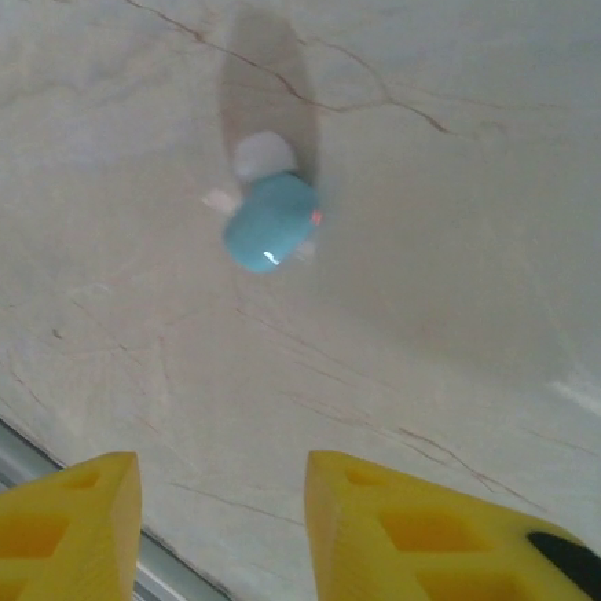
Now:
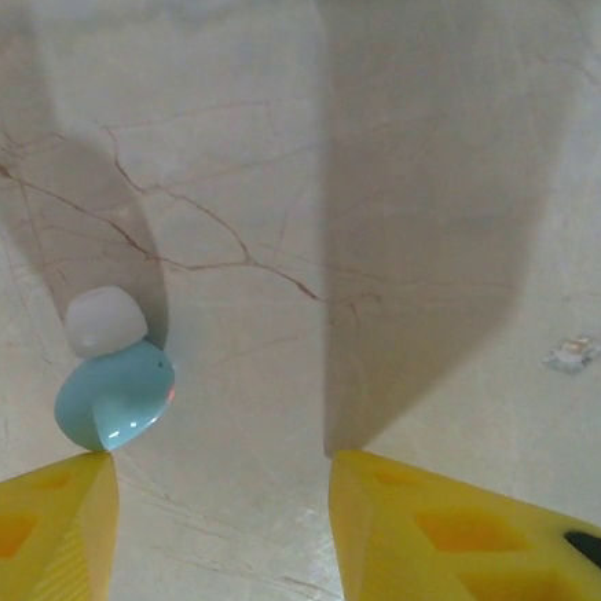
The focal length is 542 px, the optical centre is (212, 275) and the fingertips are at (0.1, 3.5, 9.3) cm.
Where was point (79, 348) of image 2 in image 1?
[240, 177]
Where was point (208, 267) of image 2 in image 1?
[353, 108]
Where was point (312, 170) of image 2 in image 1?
[446, 10]
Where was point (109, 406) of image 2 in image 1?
[261, 220]
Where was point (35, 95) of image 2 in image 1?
out of view
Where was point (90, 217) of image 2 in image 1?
[260, 71]
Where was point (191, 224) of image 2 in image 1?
[342, 70]
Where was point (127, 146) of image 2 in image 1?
[295, 6]
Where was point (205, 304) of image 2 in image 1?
[349, 143]
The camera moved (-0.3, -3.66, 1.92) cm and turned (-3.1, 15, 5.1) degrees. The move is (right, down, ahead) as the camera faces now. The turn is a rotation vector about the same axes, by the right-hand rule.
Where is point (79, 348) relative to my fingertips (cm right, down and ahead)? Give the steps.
Match in image 1: (240, 177)
Lens distortion: small
With the camera's turn undone = (240, 177) rotated by (3.1, -15, -5.1) degrees = (85, 148)
Parallax in y = 148 − 348 = -200 px
Pixels from centre = 148 − 275 = -127 px
Depth = (focal length × move down − pixels from centre × move ahead) / parallax = (542 × (-3.66) − (-127) × 1.92) / (-200) = (-1983.72 − (-243.84)) / (-200) = -1739.88 / (-200) = 8.7 cm
Right of the camera = (x − centre x) × depth / focal length = (79 − 212) × 8.7 / 542 = -2.1 cm
Down from the camera = (y − centre y) × depth / focal length = (348 − 275) × 8.7 / 542 = 1.2 cm
From the fingertips = (right, down, depth) − fingertips = (-2.1, 1.2, 8.7) − (0.1, 3.5, 9.3) = (-2.2, -2.3, -0.6) cm
Would the fingertips close on that exact spot? no
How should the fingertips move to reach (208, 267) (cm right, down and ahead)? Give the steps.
Match in image 1: (353, 108)
Lens distortion: small
With the camera's turn undone = (353, 108) rotated by (3.1, -15, -5.1) degrees = (193, 75)
Parallax in y = 75 − 267 = -192 px
Pixels from centre = 75 − 275 = -200 px
Depth = (focal length × move down − pixels from centre × move ahead) / parallax = (542 × (-3.66) − (-200) × 1.92) / (-192) = (-1983.72 − (-384)) / (-192) = -1599.72 / (-192) = 8.3 cm
Right of the camera = (x − centre x) × depth / focal length = (208 − 212) × 8.3 / 542 = -0.1 cm
Down from the camera = (y − centre y) × depth / focal length = (267 − 275) × 8.3 / 542 = -0.1 cm
From the fingertips = (right, down, depth) − fingertips = (-0.1, -0.1, 8.3) − (0.1, 3.5, 9.3) = (-0.2, -3.6, -1.0) cm
Would the fingertips close on that exact spot? no
